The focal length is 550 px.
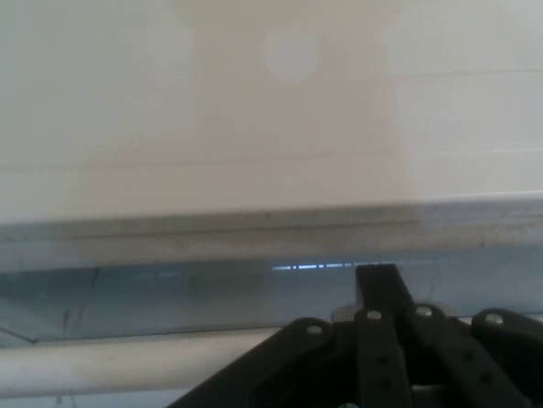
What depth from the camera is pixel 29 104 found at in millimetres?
217

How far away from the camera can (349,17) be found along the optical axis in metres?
0.238

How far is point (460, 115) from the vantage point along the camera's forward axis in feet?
0.703

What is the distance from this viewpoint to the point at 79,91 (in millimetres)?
220

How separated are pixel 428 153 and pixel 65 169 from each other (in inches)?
5.28

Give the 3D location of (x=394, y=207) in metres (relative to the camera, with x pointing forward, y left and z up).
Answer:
(0.202, -0.045, -0.001)

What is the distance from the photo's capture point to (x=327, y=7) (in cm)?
24.1

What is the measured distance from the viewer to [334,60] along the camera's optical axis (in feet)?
0.744

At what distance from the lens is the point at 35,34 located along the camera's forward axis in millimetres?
233

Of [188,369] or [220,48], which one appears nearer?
[188,369]

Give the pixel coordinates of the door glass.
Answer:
[124,295]

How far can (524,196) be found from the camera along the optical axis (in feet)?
0.662

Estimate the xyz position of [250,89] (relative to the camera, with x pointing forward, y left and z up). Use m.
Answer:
(0.220, 0.009, 0.046)

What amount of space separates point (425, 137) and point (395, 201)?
0.098ft

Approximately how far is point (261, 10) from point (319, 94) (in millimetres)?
51

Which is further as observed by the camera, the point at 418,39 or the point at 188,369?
the point at 418,39

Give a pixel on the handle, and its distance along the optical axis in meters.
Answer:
(97, 363), 0.186 meters

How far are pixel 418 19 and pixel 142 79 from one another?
0.119m
